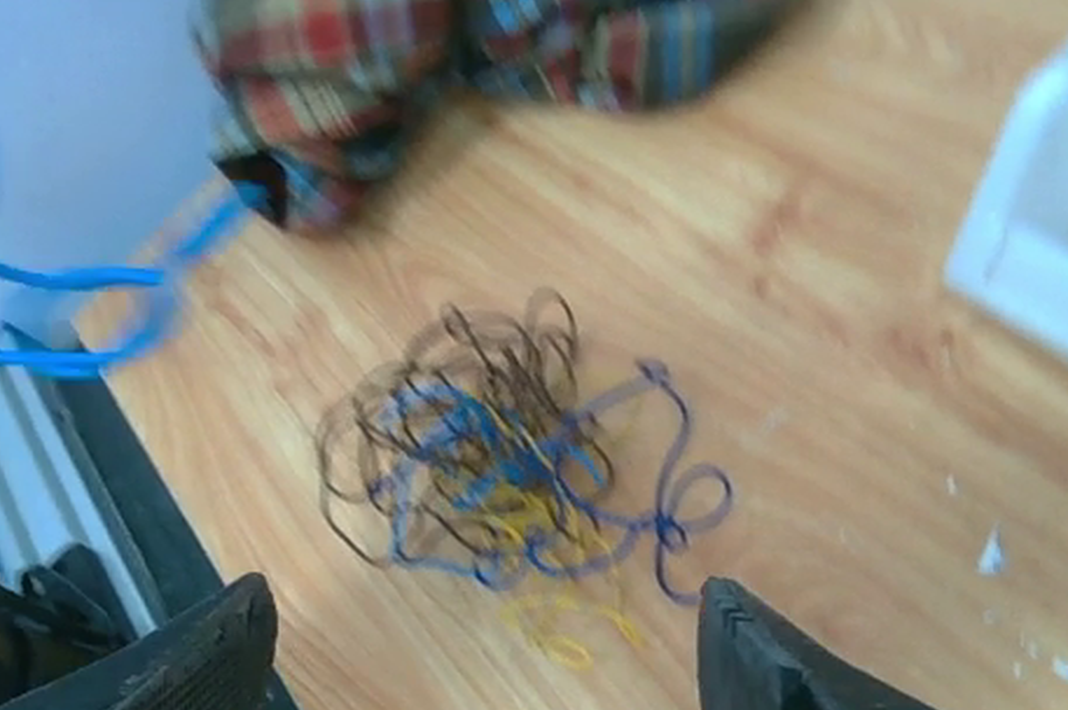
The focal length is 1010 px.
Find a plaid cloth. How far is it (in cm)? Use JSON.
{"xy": [601, 12], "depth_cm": 46.8}
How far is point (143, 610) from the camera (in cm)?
47.5
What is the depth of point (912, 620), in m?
0.328
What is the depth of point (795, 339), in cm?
39.1
